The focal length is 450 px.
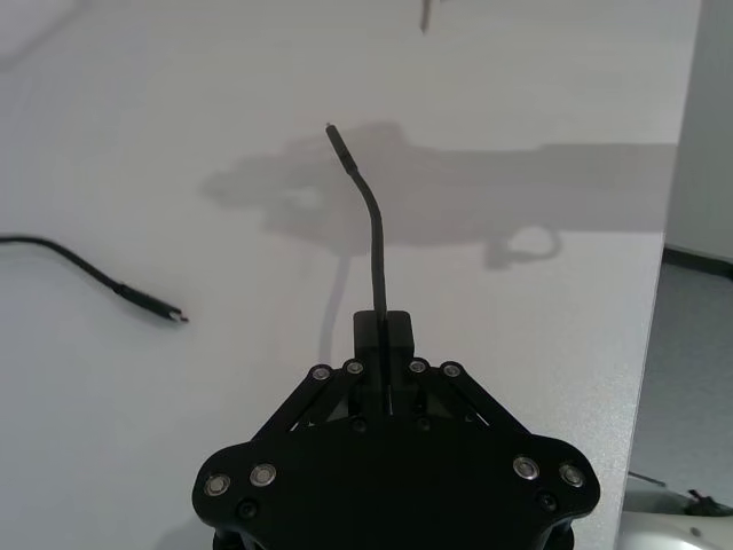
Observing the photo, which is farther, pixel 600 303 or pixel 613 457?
pixel 600 303

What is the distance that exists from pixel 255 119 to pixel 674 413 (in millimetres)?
1030

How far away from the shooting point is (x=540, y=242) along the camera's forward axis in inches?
10.56

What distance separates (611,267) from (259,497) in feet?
0.772

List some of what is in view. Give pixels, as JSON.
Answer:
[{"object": "data cable", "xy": [377, 246]}]

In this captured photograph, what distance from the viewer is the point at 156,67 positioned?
403 mm

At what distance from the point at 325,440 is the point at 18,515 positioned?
0.176 meters

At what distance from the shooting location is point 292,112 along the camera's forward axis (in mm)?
356

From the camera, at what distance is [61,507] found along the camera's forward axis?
195 millimetres

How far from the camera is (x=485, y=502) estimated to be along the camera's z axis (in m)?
0.094

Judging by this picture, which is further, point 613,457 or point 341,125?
point 341,125

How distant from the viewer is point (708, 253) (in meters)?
1.083

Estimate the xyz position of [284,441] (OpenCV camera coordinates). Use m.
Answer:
(-0.020, 0.040, 0.110)

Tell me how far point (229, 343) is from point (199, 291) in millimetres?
39

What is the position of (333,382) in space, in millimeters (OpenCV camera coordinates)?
(-10, 34, 147)

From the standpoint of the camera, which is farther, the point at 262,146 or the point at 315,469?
the point at 262,146

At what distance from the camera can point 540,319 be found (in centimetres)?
23.8

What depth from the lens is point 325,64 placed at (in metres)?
0.396
